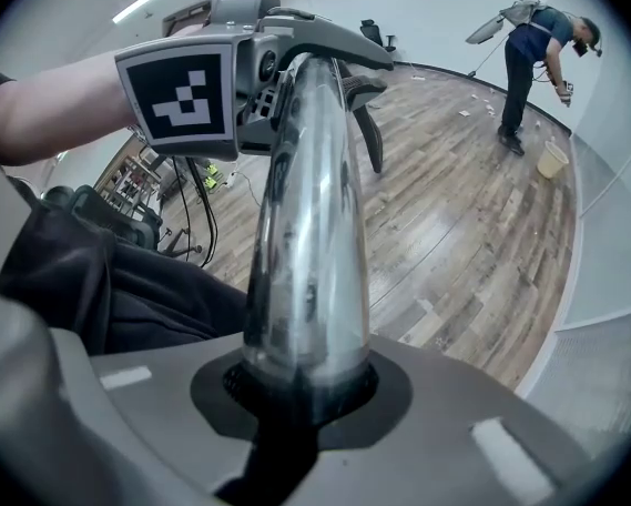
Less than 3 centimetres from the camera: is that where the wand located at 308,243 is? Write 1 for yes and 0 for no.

0

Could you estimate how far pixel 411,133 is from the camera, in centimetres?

121.2 centimetres

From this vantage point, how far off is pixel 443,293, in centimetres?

70.9 centimetres

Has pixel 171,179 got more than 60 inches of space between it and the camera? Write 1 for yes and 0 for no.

1

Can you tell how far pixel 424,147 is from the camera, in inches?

43.7 inches

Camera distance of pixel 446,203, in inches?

34.7 inches

